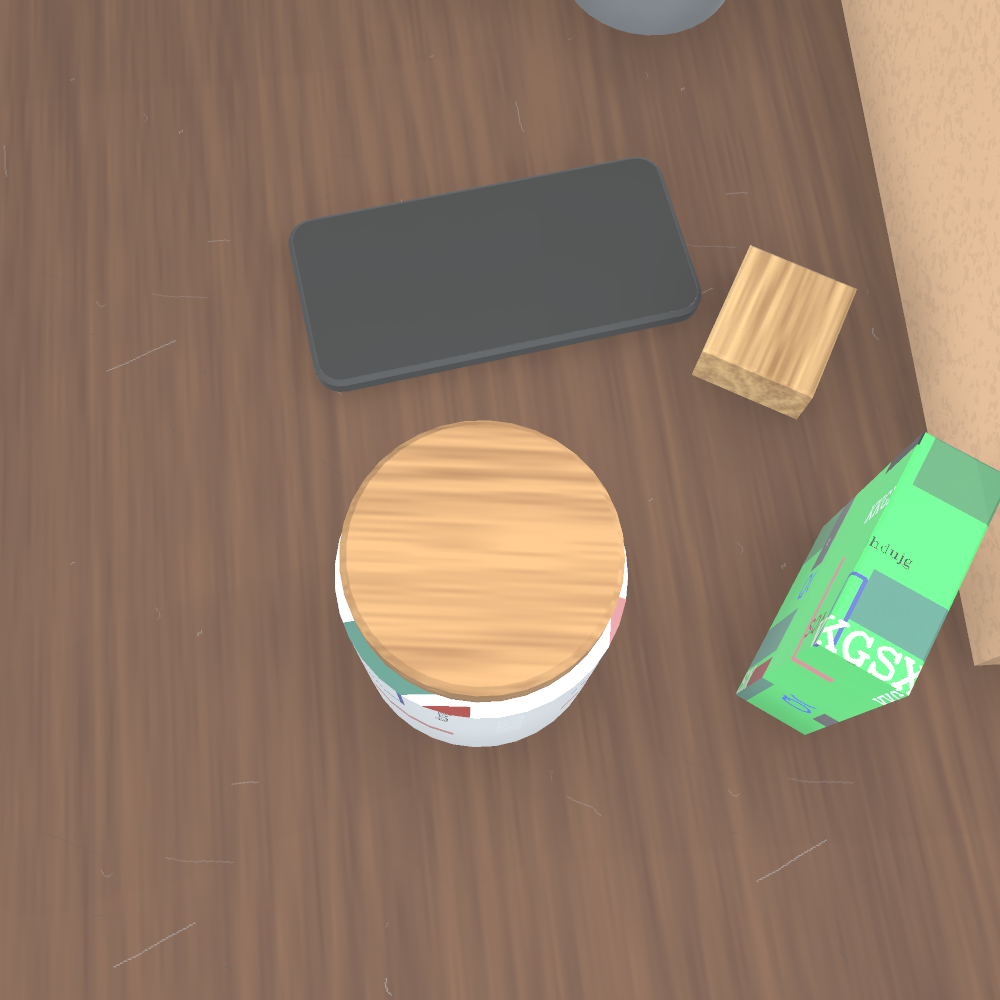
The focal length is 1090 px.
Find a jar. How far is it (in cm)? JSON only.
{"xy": [481, 580], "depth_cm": 27.9}
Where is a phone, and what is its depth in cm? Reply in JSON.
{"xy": [491, 273], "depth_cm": 41.3}
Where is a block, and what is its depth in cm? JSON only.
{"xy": [775, 332], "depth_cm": 39.2}
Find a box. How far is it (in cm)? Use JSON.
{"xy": [875, 589], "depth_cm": 28.9}
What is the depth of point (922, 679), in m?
0.38
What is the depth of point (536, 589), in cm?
27.8
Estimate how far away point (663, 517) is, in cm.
39.3
